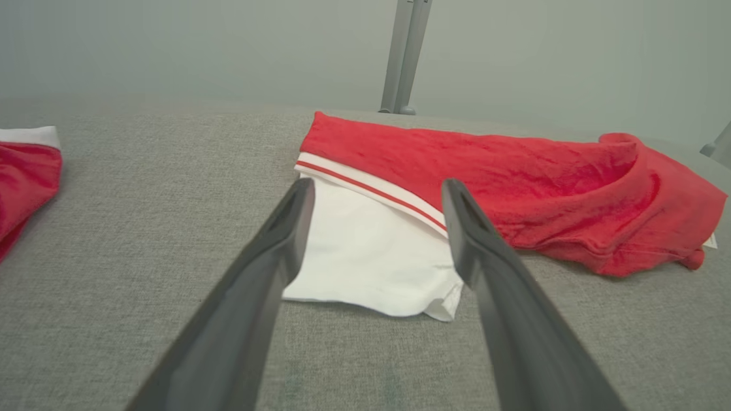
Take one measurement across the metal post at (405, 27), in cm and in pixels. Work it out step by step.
True size ≈ 6.7 cm
Edges: (394, 26), (425, 31)
Size in pixels = √((425 - 394)² + (31 - 26)²) = 31 px
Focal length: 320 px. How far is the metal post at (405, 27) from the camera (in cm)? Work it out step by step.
Distance = focal length · true size / size in pixels = 320 · 6.7 / 31 = 69.2 cm
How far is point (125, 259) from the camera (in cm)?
19.0
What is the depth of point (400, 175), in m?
0.249
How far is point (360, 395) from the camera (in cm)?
15.2
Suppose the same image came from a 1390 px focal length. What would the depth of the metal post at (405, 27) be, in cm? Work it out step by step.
Distance = focal length · true size / size in pixels = 1390 · 6.7 / 31 = 300.4 cm
